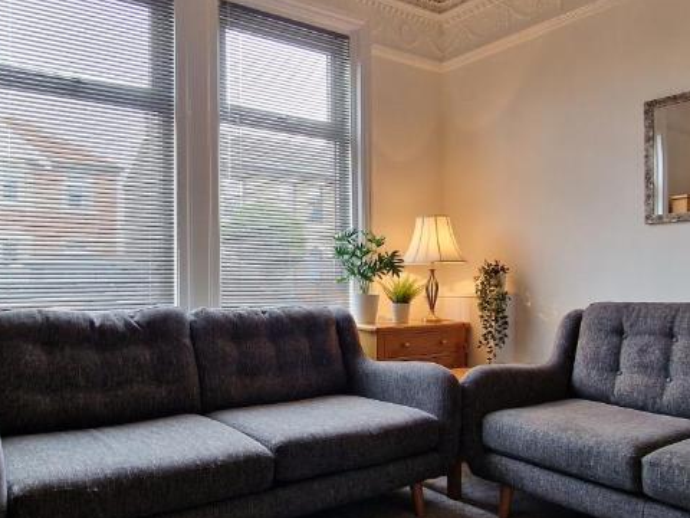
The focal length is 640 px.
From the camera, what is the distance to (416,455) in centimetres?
262

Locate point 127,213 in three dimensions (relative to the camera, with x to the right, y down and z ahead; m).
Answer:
(-1.12, -0.23, 3.18)

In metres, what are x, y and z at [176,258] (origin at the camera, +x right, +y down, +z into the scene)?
(-0.91, 0.00, 3.33)

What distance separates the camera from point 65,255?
9.81 feet

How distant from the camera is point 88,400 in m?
2.40

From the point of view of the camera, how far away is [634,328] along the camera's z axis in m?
2.93

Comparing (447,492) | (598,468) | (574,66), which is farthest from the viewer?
(574,66)

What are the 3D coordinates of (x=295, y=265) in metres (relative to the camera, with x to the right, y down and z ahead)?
(-0.31, 0.04, 3.82)

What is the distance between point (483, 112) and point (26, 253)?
2.87 m

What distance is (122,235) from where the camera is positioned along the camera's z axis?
3.16 meters

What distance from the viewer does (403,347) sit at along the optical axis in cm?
373

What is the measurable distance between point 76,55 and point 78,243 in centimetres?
93

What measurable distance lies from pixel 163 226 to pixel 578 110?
7.78 ft

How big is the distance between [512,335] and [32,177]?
2805 mm

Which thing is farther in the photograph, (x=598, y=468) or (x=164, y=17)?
(x=164, y=17)

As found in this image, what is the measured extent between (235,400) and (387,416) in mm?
681

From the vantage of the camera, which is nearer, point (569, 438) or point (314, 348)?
point (569, 438)

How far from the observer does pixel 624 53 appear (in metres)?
3.44

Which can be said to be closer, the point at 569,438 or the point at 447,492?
the point at 569,438

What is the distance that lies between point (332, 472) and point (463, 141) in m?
2.65

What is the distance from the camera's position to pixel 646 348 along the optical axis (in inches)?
112

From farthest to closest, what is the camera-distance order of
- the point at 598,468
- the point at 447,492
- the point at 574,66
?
the point at 574,66
the point at 447,492
the point at 598,468

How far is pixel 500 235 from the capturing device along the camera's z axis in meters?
4.03
